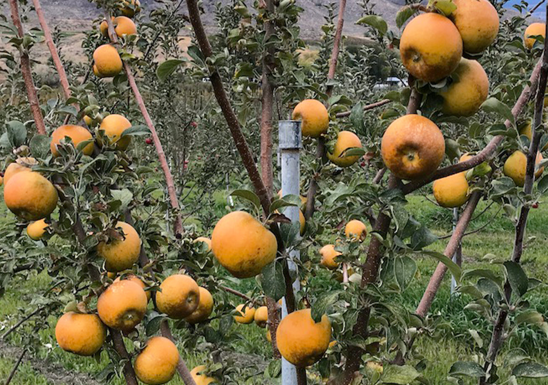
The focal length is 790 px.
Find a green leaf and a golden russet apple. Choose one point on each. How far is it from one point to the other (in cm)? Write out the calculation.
Green leaf: at (273, 280), depth ≈ 94.3 cm
Golden russet apple: at (431, 47), depth ≈ 82.3 cm
Offset across the image ≈ 30.3 cm
Depth offset = 94.3 − 82.3 = 12.0 cm
Straight-line distance = √(offset across the image² + depth offset²) = √(30.3² + 12.0²) = 32.6 cm
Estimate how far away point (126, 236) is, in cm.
112.4
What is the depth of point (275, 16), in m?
1.179
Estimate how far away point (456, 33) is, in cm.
84.3
